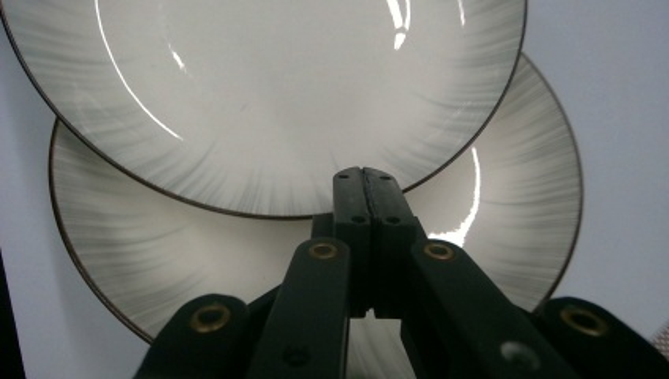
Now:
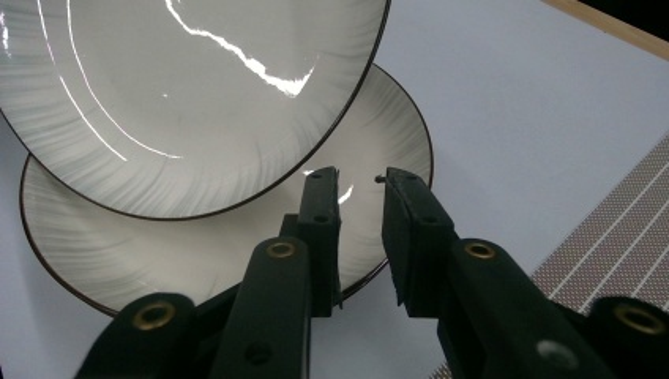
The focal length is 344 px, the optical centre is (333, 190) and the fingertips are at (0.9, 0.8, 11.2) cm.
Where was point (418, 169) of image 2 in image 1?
[556, 185]
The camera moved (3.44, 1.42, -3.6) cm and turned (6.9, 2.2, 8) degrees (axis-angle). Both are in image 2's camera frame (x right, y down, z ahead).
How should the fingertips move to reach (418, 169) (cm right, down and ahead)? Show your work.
Same point in image 1: (556, 185)
Lens distortion: small
Corrected for the turn = (556, 185) rotated by (-6.9, -2.2, -8) degrees = (538, 197)
Shift in x = 538 − 418 = 120 px
Pixels from centre = 538 − 333 = 205 px
Depth = (focal length × move right − pixels from centre × move ahead) ÷ shift = (344 × 3.44 − 205 × (-3.6)) ÷ 120 = (1183.36 − (-738)) ÷ 120 = 1921.36 ÷ 120 = 16.0 cm
Right of the camera = (x − centre x) × depth ÷ focal length = (418 − 333) × 16.0 ÷ 344 = 4.0 cm
Down from the camera = (y − centre y) × depth ÷ focal length = (169 − 190) × 16.0 ÷ 344 = -1.0 cm
From the fingertips = (right, down, depth) − fingertips = (4.0, -1.0, 16.0) − (0.9, 0.8, 11.2) = (3.1, -1.8, 4.8) cm
Between the fingers? no
